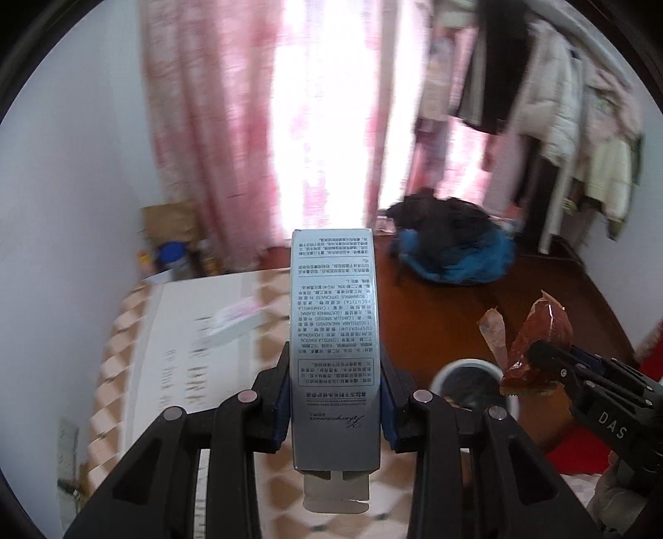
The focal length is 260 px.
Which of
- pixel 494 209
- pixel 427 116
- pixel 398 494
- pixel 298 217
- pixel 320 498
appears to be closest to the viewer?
pixel 320 498

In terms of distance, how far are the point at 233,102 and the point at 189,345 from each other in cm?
76.5

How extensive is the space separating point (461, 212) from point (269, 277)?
2.868 ft

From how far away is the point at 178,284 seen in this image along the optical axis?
0.498 meters

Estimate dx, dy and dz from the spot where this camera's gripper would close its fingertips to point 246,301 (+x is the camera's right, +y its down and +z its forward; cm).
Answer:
(-16.1, 0.1, 32.2)

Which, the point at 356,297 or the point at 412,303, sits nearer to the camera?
the point at 356,297

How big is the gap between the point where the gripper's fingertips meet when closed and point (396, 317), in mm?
896

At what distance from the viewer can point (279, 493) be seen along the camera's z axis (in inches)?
9.63

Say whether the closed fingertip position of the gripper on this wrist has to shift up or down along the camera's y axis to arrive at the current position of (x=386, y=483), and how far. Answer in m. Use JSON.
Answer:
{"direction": "down", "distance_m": 0.235}

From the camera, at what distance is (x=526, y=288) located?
110.4cm

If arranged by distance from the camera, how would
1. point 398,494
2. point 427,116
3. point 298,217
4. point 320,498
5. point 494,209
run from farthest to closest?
point 298,217, point 494,209, point 427,116, point 398,494, point 320,498

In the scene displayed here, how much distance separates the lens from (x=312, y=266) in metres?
0.103

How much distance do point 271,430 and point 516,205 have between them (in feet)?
5.377

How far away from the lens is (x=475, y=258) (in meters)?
0.976

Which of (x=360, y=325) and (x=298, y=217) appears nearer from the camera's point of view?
(x=360, y=325)

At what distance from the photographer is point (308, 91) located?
2.237 ft

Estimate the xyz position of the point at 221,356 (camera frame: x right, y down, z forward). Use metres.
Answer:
(-0.190, 0.127, 0.389)

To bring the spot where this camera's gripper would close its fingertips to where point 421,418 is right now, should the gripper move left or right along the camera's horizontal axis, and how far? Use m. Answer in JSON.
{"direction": "right", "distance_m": 0.028}

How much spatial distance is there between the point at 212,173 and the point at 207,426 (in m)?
0.887

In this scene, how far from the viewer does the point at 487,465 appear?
4.9 centimetres

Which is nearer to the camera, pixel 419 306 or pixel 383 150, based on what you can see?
pixel 383 150

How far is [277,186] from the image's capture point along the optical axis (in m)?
0.997

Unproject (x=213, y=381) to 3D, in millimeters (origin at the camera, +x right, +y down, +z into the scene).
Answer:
(-193, 160, 356)

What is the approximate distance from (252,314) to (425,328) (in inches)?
28.77

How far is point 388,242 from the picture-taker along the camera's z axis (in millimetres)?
1301

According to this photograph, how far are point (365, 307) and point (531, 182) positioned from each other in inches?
58.19

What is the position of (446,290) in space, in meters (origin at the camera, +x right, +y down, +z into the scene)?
(0.518, 0.042, 1.084)
